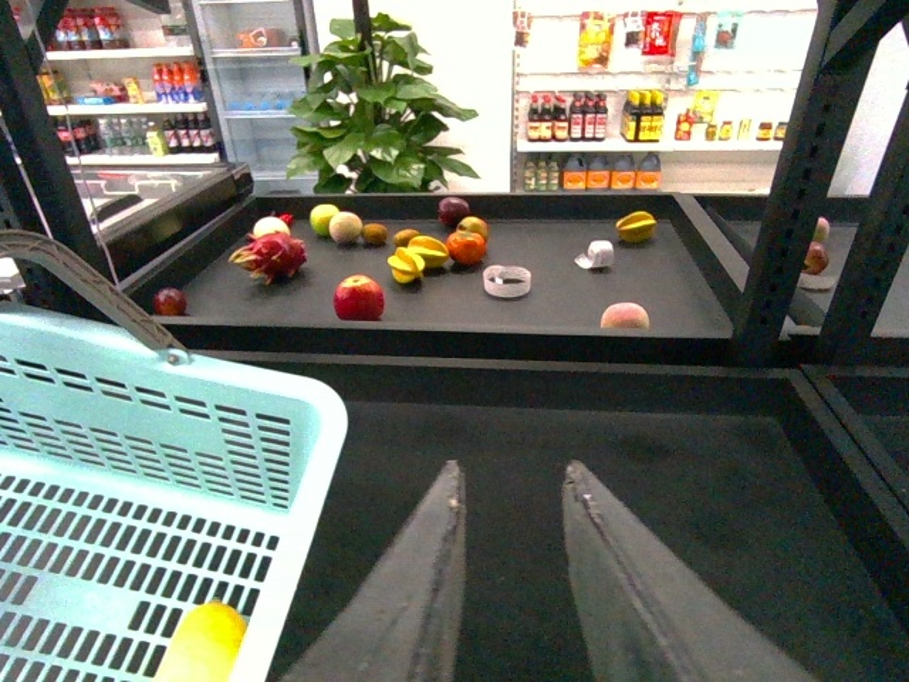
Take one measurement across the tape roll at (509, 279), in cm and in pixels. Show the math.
True span ≈ 9.6 cm
Opposite edges: (483, 282), (530, 282)
Span in the image = 530 − 483 = 47 px
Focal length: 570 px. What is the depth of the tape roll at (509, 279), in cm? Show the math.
Distance = focal length × true span ÷ span in the image = 570 × 9.6 ÷ 47 = 116.4 cm
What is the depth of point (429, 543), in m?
0.076
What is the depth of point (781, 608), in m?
0.562
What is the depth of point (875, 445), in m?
0.660
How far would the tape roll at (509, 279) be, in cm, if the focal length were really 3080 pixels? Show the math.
Distance = focal length × true span ÷ span in the image = 3080 × 9.6 ÷ 47 = 629.1 cm
